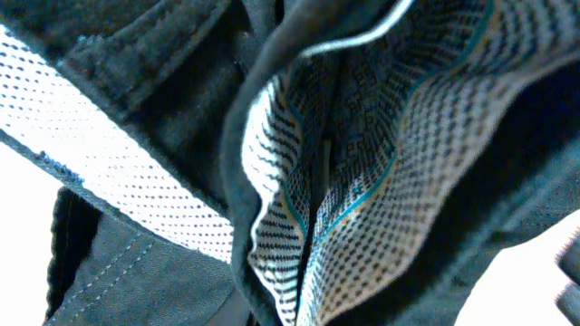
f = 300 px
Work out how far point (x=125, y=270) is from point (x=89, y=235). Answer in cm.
3.1 centimetres.
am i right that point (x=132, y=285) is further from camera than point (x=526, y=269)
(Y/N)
N.
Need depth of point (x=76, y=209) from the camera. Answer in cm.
15.9 centimetres.
